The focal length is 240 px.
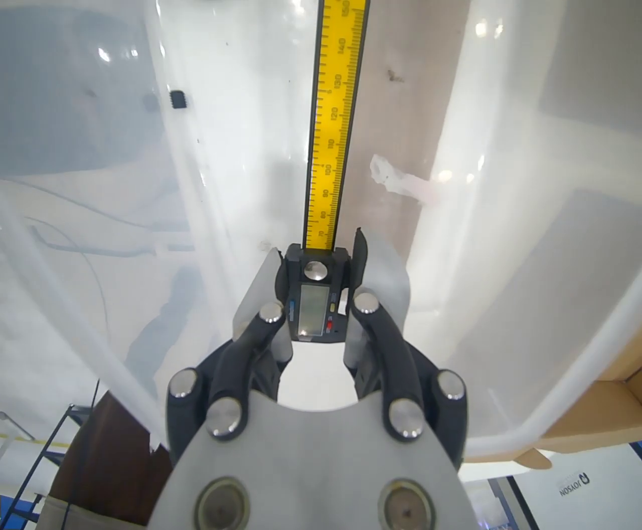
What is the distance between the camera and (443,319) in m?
0.207

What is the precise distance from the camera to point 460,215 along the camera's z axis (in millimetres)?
155

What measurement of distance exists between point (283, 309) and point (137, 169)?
0.411ft

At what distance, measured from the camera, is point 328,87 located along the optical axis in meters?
0.081

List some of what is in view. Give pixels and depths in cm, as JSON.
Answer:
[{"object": "bin", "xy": [170, 150], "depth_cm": 13.0}, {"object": "caliper", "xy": [331, 125], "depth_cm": 8.7}]

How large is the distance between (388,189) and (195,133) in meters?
0.113

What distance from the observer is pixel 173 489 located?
0.148 ft

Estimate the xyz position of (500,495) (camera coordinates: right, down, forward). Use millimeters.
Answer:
(1828, 2443, 2164)

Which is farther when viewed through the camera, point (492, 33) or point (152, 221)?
point (152, 221)

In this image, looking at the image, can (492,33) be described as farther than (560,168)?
No

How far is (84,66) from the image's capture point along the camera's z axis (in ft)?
0.349

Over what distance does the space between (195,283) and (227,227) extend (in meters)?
0.057

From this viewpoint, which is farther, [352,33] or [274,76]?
[274,76]

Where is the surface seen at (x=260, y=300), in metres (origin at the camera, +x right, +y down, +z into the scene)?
(-0.023, 0.018, 0.093)

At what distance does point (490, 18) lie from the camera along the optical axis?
102 millimetres

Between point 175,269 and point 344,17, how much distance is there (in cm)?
17.4

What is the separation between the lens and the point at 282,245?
0.164 metres

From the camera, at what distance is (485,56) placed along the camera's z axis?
0.110 m
